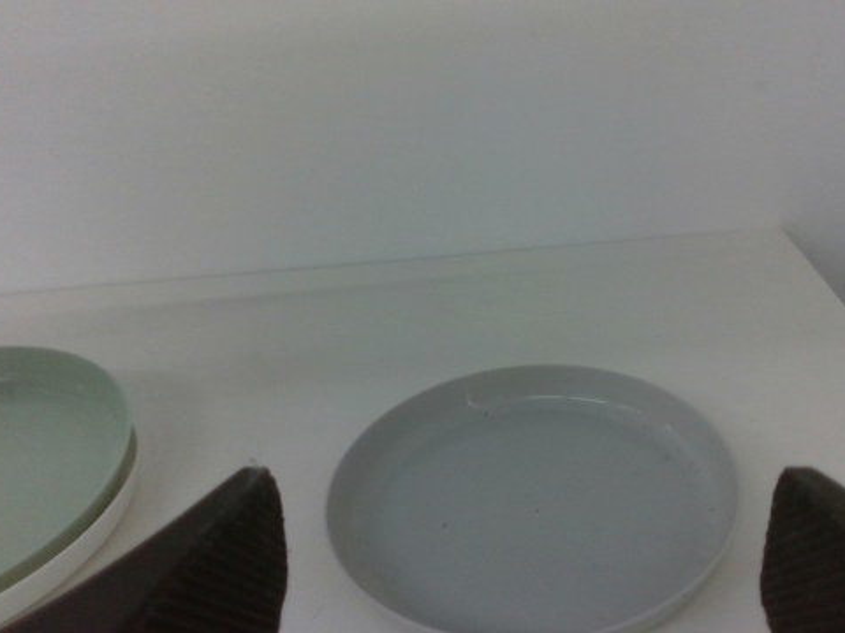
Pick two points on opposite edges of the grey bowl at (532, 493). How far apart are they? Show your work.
True size ~ 18.3 cm
Edge pixels: (328, 498), (738, 498)
Apparent size = 738 - 328 = 410 px
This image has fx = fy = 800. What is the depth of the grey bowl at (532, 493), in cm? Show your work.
Distance = focal length * true size / apparent size = 800 * 18.3 / 410 = 35.7 cm
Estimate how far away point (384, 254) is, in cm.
65.1
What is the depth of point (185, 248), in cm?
65.0
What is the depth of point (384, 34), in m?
0.566
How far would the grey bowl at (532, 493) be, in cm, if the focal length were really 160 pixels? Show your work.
Distance = focal length * true size / apparent size = 160 * 18.3 / 410 = 7.1 cm
